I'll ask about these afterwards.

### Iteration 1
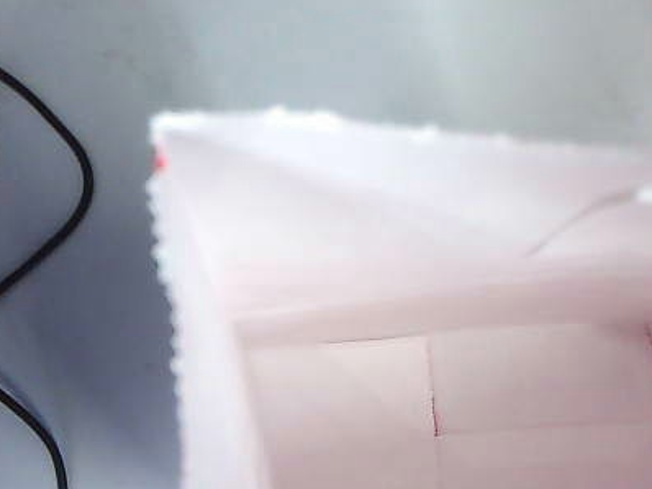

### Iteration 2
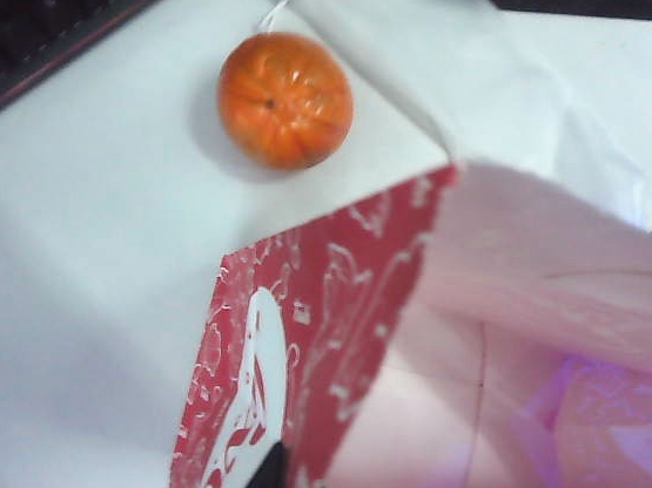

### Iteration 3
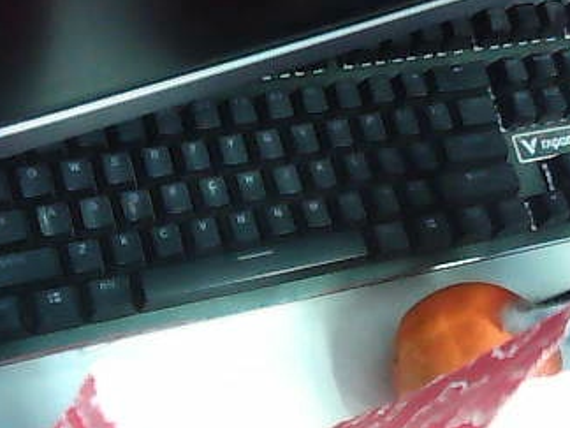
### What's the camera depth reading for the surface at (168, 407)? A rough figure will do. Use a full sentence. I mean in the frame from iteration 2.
The distance from the camera to the surface at (168, 407) comes out to 32 centimetres.

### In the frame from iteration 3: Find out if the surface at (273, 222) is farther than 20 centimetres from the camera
yes

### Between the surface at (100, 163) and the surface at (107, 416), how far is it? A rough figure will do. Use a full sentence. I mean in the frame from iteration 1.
The distance of the surface at (107, 416) from the surface at (100, 163) is about 12 centimetres.

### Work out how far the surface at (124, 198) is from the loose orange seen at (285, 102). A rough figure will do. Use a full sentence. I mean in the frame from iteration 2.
The real-world distance between the surface at (124, 198) and the loose orange seen at (285, 102) is approximately 12 centimetres.

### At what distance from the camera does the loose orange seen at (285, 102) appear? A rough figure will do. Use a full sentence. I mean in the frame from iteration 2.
The loose orange seen at (285, 102) is at a depth of 28 centimetres.

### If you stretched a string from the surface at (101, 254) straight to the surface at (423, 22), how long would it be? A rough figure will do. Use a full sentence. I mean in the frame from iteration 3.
As the crow flies, the surface at (101, 254) to the surface at (423, 22) is 17 centimetres.

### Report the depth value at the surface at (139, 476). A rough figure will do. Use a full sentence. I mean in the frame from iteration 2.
Looking through the camera, the surface at (139, 476) is about 32 centimetres away.

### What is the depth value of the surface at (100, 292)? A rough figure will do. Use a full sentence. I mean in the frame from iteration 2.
From where the picture was taken, the surface at (100, 292) is about 32 centimetres away.

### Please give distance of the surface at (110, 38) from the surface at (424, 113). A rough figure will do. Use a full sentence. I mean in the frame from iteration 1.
Taking depth into account, the surface at (110, 38) and the surface at (424, 113) are 15 centimetres apart.

